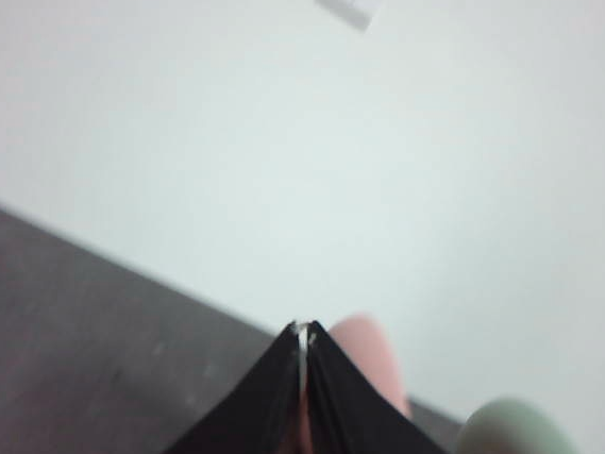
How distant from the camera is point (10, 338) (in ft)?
1.458

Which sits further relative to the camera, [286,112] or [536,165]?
[536,165]

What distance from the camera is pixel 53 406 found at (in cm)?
39.3

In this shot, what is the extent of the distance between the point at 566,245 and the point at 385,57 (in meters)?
0.422

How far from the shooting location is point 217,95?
2.250 feet

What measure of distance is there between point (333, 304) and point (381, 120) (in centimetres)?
29.6

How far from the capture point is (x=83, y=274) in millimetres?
649

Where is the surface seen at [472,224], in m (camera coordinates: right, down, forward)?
(0.269, -0.003, 0.766)

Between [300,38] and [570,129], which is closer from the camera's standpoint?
[300,38]

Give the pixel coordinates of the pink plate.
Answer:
(370, 354)

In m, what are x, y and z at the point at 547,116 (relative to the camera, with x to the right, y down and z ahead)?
(0.373, -0.169, 0.738)

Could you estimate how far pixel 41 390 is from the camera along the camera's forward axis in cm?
40.2

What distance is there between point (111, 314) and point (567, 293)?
0.706 m

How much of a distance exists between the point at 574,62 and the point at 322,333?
30.79 inches

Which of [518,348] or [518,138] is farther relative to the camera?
[518,348]

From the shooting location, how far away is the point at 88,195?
69.7 cm

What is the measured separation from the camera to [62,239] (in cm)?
71.6

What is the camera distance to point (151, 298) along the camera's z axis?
27.35 inches
